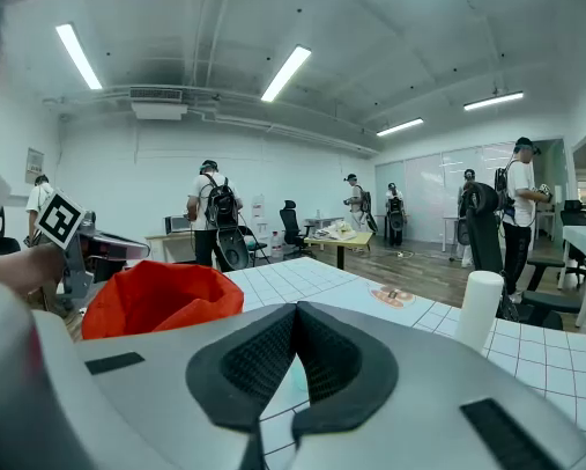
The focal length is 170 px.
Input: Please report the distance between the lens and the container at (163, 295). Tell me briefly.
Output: It's 22.1 cm away.
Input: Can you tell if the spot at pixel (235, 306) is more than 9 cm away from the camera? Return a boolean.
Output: true
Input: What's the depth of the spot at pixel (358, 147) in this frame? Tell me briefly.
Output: 451.4 cm.
